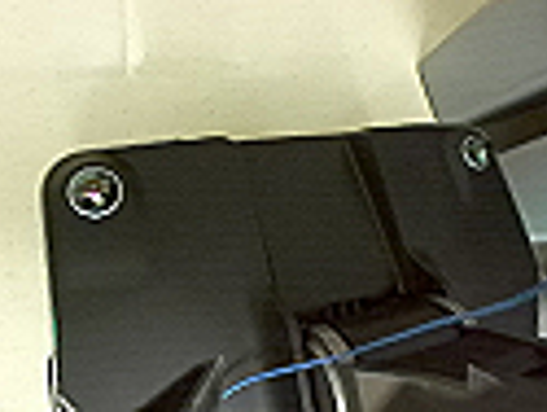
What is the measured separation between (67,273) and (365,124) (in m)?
0.710

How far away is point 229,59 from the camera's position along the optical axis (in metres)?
0.834

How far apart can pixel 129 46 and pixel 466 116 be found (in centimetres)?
75.6

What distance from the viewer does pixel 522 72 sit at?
0.769 m

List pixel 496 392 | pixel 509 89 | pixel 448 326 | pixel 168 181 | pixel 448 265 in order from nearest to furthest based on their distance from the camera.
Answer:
pixel 496 392
pixel 448 326
pixel 168 181
pixel 448 265
pixel 509 89

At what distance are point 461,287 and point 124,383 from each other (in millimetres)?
427

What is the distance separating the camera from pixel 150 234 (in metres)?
0.432

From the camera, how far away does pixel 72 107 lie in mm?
715

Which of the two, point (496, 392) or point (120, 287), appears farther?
point (120, 287)

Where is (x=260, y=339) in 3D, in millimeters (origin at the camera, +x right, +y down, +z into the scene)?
(-14, 142, 420)

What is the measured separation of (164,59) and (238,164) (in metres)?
0.431

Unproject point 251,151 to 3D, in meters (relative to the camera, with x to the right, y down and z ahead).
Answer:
(-0.029, -0.074, 0.536)

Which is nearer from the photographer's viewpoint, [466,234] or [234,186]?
[234,186]

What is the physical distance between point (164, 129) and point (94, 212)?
379 mm

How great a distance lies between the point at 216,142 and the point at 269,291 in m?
0.186

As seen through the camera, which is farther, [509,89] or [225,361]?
[509,89]

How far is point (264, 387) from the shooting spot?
15.95 inches

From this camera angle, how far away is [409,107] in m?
0.967

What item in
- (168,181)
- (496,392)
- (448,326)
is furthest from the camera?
(168,181)

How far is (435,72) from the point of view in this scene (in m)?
0.967

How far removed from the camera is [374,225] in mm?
550

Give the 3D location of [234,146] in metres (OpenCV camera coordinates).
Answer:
(-0.048, -0.072, 0.482)

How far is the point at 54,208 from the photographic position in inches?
16.04
